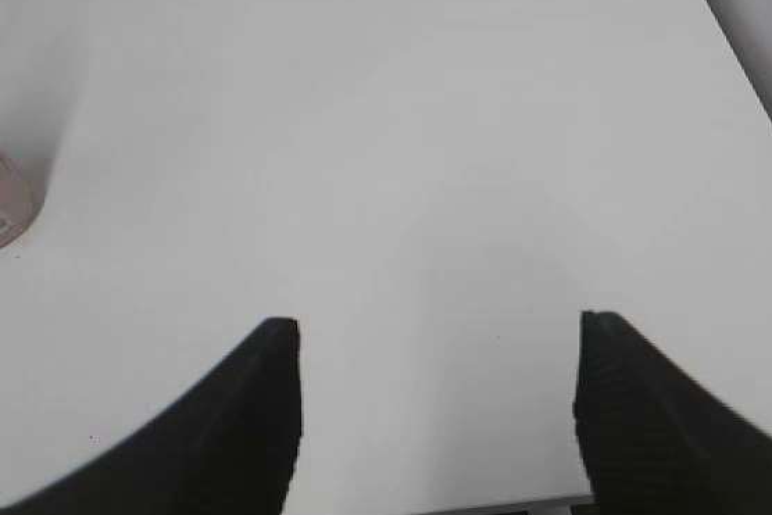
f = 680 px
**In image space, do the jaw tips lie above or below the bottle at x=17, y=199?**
Below

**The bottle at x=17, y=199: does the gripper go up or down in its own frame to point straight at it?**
Down

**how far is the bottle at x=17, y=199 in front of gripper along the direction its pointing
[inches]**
11.1 in

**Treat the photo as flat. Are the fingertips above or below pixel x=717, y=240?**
Below

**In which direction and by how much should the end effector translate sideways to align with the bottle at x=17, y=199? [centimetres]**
Left: 24.4 cm

